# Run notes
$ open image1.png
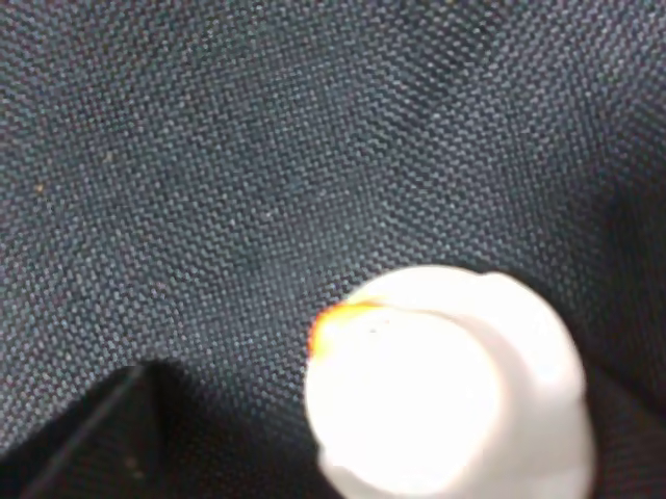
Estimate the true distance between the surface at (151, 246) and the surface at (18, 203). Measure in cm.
Around 2.6 centimeters, point to point.

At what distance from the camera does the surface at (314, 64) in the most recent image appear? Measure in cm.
The depth is 11.5 centimeters.

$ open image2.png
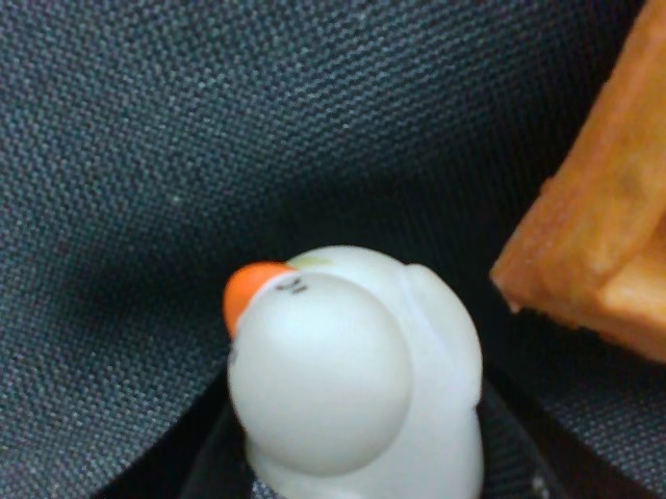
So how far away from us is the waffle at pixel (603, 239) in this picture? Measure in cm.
Approximately 9.1 centimeters.

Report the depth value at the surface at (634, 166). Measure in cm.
9.1 centimeters, roughly.

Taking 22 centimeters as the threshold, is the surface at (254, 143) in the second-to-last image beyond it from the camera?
no

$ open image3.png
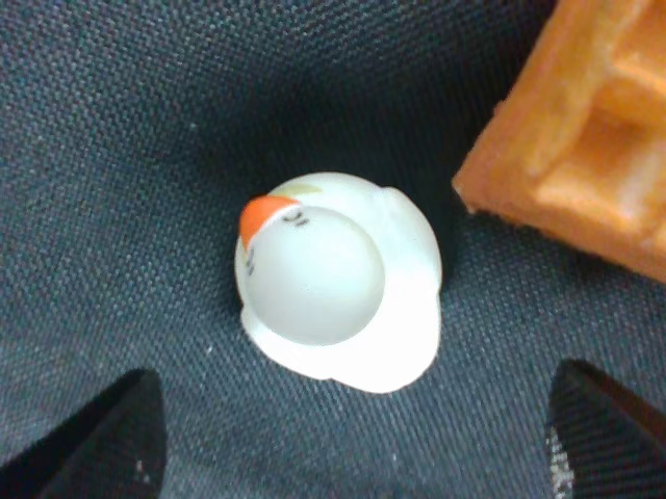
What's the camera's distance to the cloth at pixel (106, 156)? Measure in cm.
I'd estimate 14.0 centimeters.

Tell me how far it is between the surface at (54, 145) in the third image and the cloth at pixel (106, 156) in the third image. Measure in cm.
About 1.1 centimeters.

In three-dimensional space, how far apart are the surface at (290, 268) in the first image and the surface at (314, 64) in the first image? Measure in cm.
About 3.8 centimeters, straight-line.

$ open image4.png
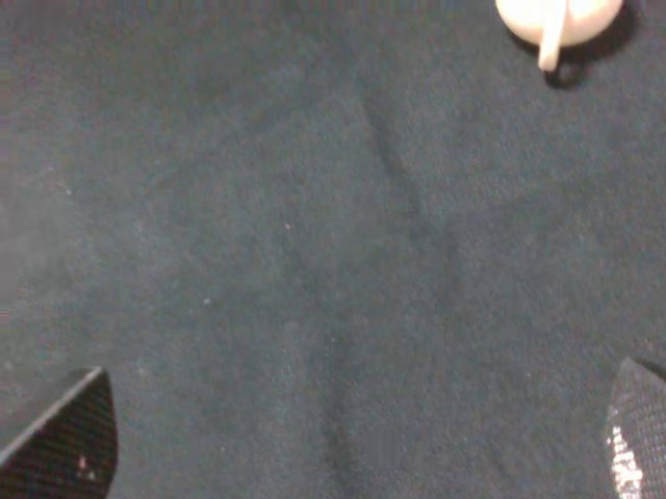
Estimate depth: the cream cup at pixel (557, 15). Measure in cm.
It's 42.5 centimeters away.

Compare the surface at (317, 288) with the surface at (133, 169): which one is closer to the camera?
It's the surface at (317, 288).

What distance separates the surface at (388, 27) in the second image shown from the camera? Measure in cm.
Around 11.1 centimeters.

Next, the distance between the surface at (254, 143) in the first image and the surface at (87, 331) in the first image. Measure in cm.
4.8 centimeters or so.

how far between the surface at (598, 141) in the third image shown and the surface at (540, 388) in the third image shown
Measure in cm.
Approximately 7.3 centimeters.

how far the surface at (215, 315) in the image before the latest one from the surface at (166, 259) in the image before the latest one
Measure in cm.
That's roughly 1.8 centimeters.

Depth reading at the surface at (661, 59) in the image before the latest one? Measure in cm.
It's roughly 11.1 centimeters from the lens.

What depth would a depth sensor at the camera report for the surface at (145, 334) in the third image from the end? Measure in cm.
The camera is 12.2 centimeters from the surface at (145, 334) in the third image from the end.

